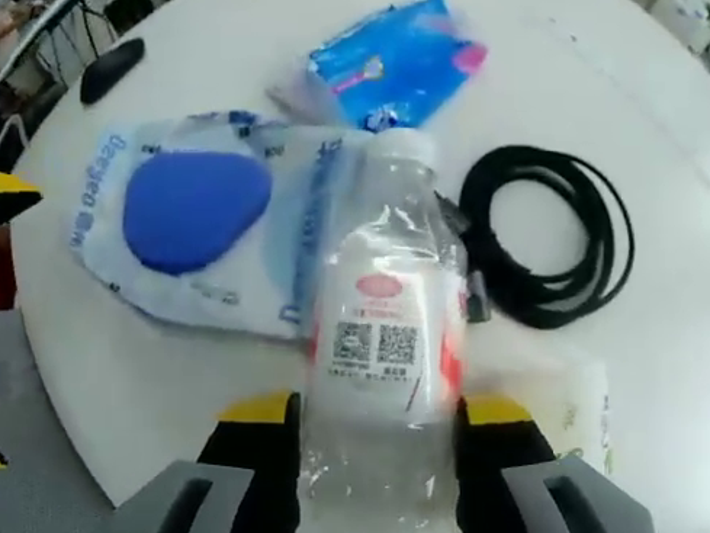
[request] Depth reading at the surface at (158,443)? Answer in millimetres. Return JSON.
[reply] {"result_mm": 130}
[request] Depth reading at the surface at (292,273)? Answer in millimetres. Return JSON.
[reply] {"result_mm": 136}
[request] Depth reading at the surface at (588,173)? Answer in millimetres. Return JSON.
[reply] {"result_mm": 155}
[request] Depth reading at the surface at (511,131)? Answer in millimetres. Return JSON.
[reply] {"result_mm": 167}
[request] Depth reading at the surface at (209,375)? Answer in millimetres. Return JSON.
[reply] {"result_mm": 140}
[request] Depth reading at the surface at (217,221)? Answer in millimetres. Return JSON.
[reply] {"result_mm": 148}
